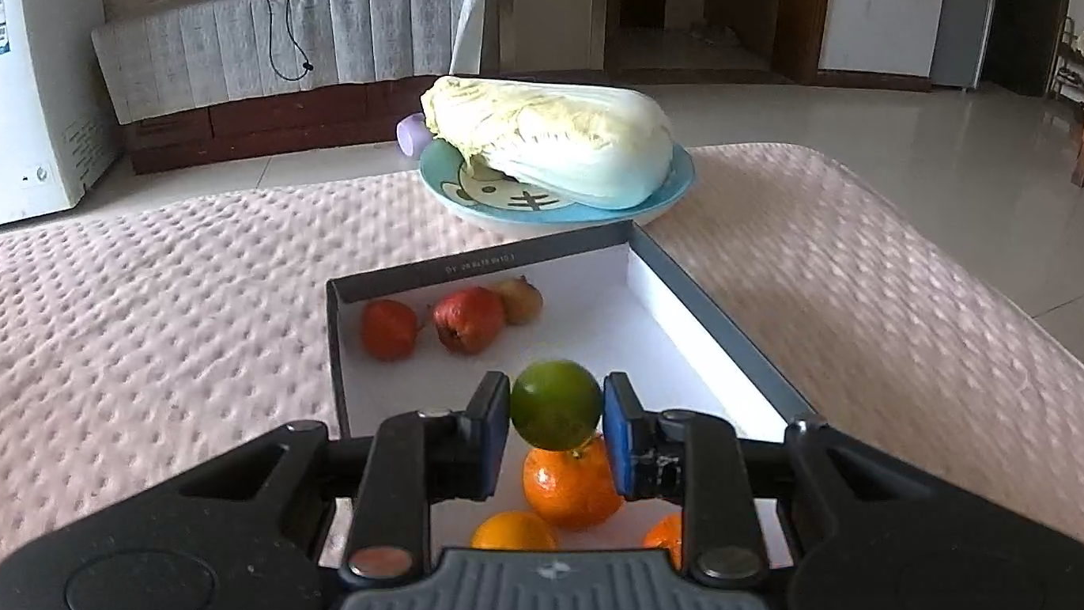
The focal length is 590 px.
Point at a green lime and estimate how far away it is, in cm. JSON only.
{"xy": [556, 396], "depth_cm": 14.3}
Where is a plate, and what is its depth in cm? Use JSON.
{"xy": [503, 193], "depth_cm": 44.5}
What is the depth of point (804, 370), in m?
0.291
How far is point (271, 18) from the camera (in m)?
1.416
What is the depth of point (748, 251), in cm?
38.9
